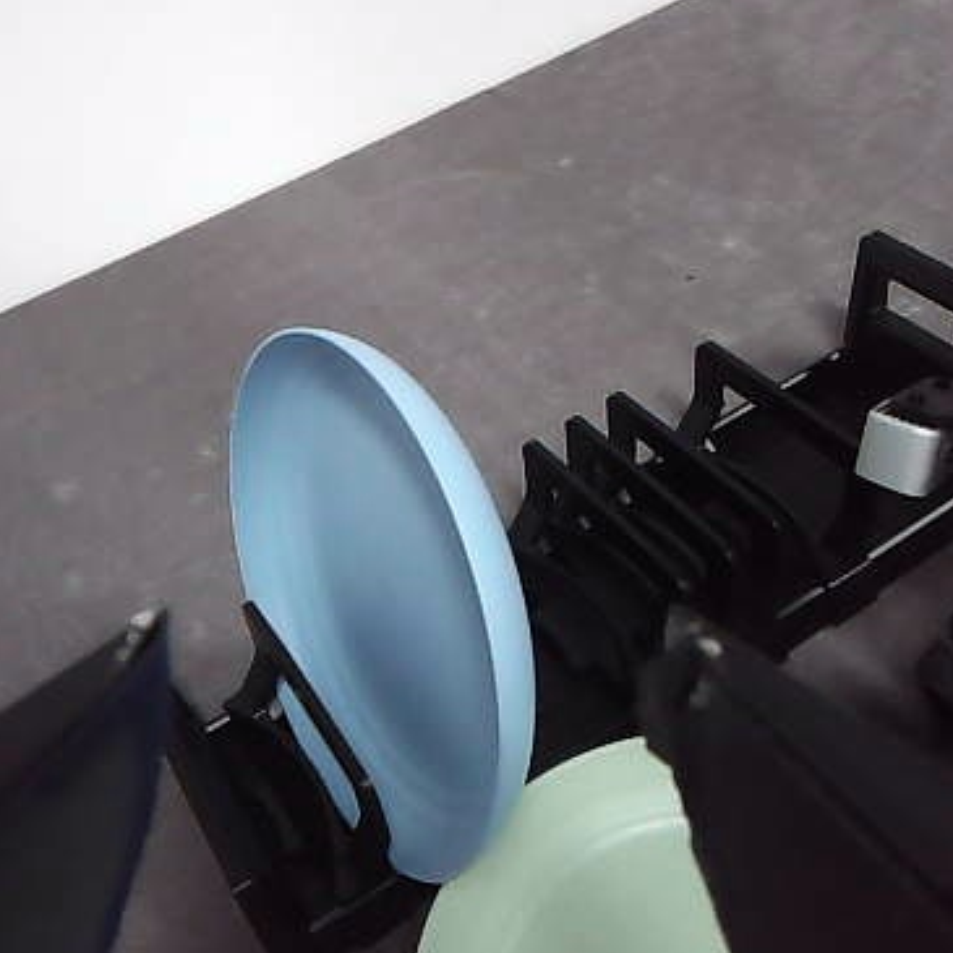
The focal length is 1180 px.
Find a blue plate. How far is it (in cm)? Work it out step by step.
Pixel: (372, 541)
Endpoints: (262, 345), (510, 807)
Span in pixels = sqrt((510 - 262)**2 + (807 - 345)**2) = 524 px
Real span ~ 19.3 cm
Distance = focal length * real span / span in pixels = 1180 * 19.3 / 524 = 43.5 cm
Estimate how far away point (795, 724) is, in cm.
10.1
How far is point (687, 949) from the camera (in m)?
0.425
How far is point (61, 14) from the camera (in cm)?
74.0
